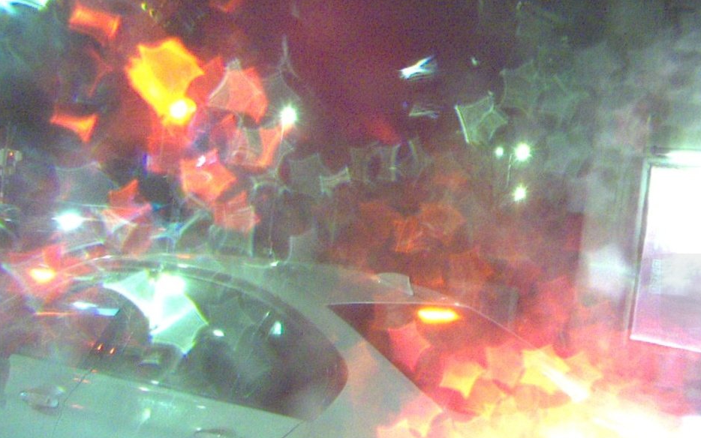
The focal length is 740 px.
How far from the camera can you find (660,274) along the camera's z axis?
33.7 feet

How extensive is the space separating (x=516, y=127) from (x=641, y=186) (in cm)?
2582

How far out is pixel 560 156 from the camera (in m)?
37.0

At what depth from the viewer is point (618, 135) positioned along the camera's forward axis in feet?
35.9

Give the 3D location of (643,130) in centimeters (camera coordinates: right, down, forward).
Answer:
(434, -127, 1069)

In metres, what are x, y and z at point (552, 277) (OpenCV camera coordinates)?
(3.96, 1.09, 14.12)

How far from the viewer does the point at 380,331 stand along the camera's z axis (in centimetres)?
272

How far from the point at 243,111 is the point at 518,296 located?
67509 millimetres

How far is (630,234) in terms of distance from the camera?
10.7m

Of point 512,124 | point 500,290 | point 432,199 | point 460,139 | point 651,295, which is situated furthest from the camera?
point 432,199

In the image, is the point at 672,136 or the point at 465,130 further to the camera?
the point at 465,130

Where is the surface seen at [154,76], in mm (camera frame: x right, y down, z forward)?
(-16400, -11604, 65916)

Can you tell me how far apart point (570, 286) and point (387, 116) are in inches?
664

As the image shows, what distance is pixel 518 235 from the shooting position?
16550mm

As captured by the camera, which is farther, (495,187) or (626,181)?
(495,187)

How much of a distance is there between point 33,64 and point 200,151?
2007 inches

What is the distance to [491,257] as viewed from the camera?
51.9 ft

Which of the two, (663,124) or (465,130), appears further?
(465,130)

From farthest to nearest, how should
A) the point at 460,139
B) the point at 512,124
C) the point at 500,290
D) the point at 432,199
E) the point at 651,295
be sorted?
1. the point at 432,199
2. the point at 460,139
3. the point at 512,124
4. the point at 500,290
5. the point at 651,295

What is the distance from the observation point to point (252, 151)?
64.7 meters

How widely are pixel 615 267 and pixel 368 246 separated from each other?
223ft

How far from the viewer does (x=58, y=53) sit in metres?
59.3

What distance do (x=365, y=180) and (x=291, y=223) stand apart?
42951 millimetres
